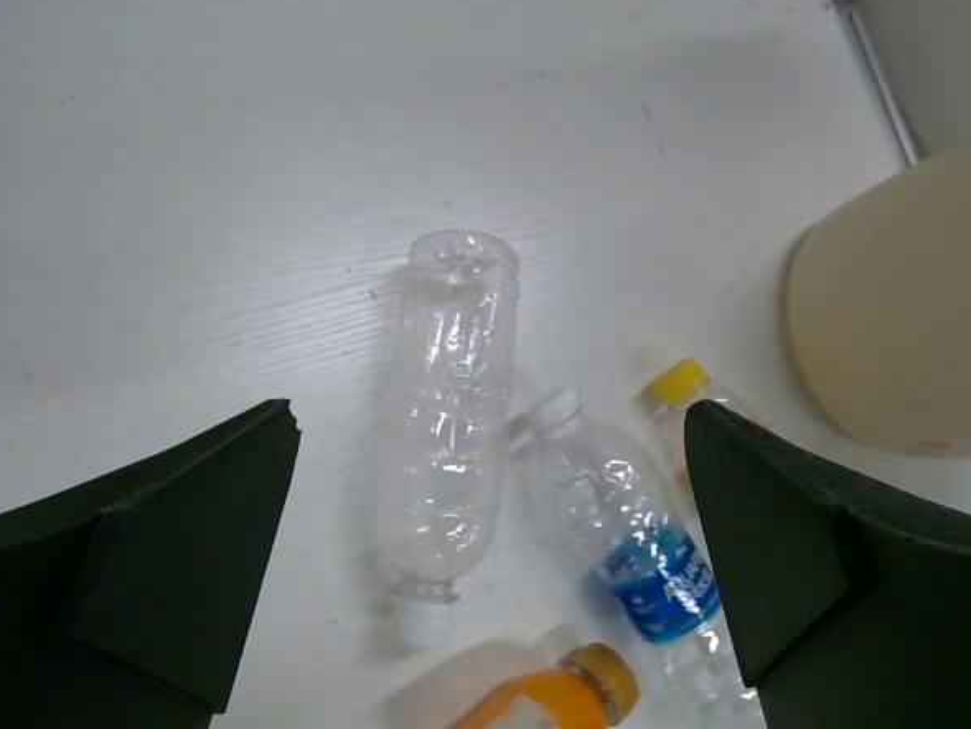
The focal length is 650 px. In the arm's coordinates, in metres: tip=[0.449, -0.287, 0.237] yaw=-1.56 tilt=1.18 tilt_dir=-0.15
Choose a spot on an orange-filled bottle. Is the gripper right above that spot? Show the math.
Orange-filled bottle: at (584, 695)
Going straight down, the gripper lands at: (353, 473)
Offset right in the picture ≈ 0.118 m
Offset up in the picture ≈ -0.112 m
Picture right, in the arm's axes = (cos(yaw), sin(yaw)) = (cos(-1.56), sin(-1.56)) = (0.011, -1.000)
Picture up, in the arm's axes = (-sin(yaw), cos(yaw)) = (1.000, 0.011)
Move = offset right × picture right + offset up × picture up = 0.118 × (0.011, -1.000) + (-0.112) × (1.000, 0.011) = (-0.111, -0.119) m
New position = tip + move = (0.449, -0.287) + (-0.111, -0.119) = (0.338, -0.406) m
Distance to move = √((-0.111)² + (-0.119)²) = 0.163 m
Lined up (within 0.02 m)? 0.163 ≥ 0.02, so no
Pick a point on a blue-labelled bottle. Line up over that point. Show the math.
Blue-labelled bottle: at (599, 474)
Going straight down, the gripper lands at: (353, 473)
Offset right in the picture ≈ 0.137 m
Offset up in the picture ≈ 0.001 m
Picture right, in the arm's axes = (cos(yaw), sin(yaw)) = (cos(-1.56), sin(-1.56)) = (0.011, -1.000)
Picture up, in the arm's axes = (-sin(yaw), cos(yaw)) = (1.000, 0.011)
Move = offset right × picture right + offset up × picture up = 0.137 × (0.011, -1.000) + 0.001 × (1.000, 0.011) = (0.003, -0.137) m
New position = tip + move = (0.449, -0.287) + (0.003, -0.137) = (0.452, -0.424) m
Distance to move = √(0.003² + (-0.137)²) = 0.137 m
Lined up already (within 0.02 m)? 0.137 ≥ 0.02, so no
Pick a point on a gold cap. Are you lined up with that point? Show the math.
Gold cap: at (683, 381)
Going straight down, the gripper lands at: (353, 473)
Offset right in the picture ≈ 0.196 m
Offset up in the picture ≈ 0.058 m
Picture right, in the arm's axes = (cos(yaw), sin(yaw)) = (cos(-1.56), sin(-1.56)) = (0.011, -1.000)
Picture up, in the arm's axes = (-sin(yaw), cos(yaw)) = (1.000, 0.011)
Move = offset right × picture right + offset up × picture up = 0.196 × (0.011, -1.000) + 0.058 × (1.000, 0.011) = (0.060, -0.195) m
New position = tip + move = (0.449, -0.287) + (0.060, -0.195) = (0.509, -0.482) m
Distance to move = √(0.060² + (-0.195)²) = 0.204 m
Lined up (within 0.02 m)? 0.204 ≥ 0.02, so no
